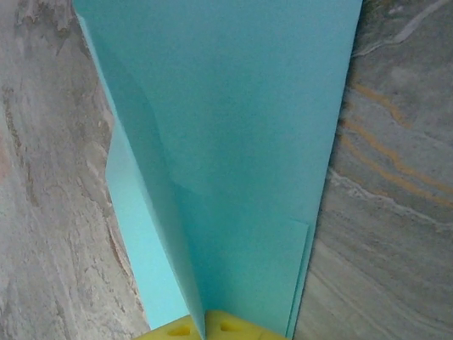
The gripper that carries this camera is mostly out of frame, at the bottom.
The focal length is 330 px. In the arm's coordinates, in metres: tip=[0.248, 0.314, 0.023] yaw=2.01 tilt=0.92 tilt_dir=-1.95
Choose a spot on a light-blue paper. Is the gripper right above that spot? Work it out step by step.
Light-blue paper: pixel (226, 88)
Going straight down, the gripper lands at: (221, 326)
Offset right in the picture ~ 0.014 m
Offset up in the picture ~ 0.066 m
Picture right, in the arm's axes = (cos(yaw), sin(yaw)) = (cos(2.01), sin(2.01)) = (-0.425, 0.905)
Picture up, in the arm's axes = (-sin(yaw), cos(yaw)) = (-0.905, -0.425)
Move = offset right * picture right + offset up * picture up = 0.014 * (-0.425, 0.905) + 0.066 * (-0.905, -0.425) = (-0.066, -0.015) m
Goal = tip + move = (0.248, 0.314) + (-0.066, -0.015) = (0.182, 0.299) m
Distance to move = sqrt((-0.066)**2 + (-0.015)**2) = 0.068 m
Lined up (within 0.02 m)? 0.068 >= 0.02, so no
